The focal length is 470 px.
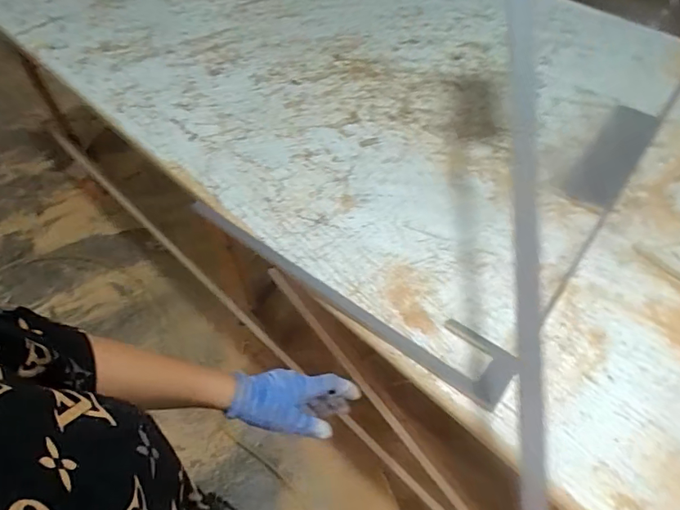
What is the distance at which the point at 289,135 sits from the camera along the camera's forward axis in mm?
1129

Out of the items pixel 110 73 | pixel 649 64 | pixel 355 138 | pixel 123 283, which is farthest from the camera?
pixel 123 283

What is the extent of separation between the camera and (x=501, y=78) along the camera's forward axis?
1.22 meters

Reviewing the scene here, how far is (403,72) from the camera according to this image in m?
1.32

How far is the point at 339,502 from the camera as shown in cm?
136.4

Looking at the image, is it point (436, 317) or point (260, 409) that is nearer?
point (260, 409)

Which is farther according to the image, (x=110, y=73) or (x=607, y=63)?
(x=110, y=73)

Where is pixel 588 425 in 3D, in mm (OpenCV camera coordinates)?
(341, 233, 649)

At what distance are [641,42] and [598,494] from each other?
120.6 cm

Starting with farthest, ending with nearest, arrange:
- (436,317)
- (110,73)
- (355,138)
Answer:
(110,73), (355,138), (436,317)

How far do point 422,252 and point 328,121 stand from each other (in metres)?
0.49

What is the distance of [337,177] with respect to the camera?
100.5cm

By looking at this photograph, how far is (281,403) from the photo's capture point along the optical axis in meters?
0.53

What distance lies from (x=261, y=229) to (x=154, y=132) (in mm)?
472

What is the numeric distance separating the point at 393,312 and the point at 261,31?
1.30 metres

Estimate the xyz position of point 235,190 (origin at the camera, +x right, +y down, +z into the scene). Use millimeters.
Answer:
(-221, -138, 1006)

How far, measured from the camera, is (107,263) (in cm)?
216.6

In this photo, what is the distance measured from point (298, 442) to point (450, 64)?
1202mm

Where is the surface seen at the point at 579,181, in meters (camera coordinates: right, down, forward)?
(0.514, -0.157, 1.017)

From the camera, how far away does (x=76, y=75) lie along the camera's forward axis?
1406 mm

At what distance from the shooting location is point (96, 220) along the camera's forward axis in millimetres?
2540

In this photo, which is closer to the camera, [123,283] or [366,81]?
[366,81]

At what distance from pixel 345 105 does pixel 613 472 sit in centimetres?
94.8
